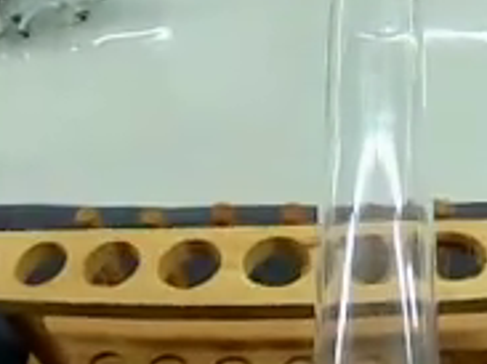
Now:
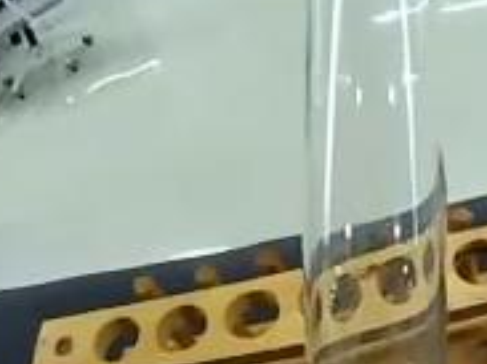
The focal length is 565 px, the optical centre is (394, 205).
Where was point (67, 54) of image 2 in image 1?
[79, 3]
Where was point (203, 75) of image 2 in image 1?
[208, 51]
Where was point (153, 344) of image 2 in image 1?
[78, 275]
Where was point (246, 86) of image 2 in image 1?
[248, 70]
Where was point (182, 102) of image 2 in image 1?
[182, 73]
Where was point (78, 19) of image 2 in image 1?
out of view
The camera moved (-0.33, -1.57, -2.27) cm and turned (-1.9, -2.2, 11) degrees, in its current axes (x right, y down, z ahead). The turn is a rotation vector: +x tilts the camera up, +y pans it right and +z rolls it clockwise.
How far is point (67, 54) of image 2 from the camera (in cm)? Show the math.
Same point in image 1: (79, 3)
Lens distortion: too large to triangulate
Depth ≈ 260.1 cm
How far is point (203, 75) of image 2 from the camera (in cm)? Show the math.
Same point in image 1: (208, 51)
Lens distortion: too large to triangulate
Depth ≈ 224.6 cm
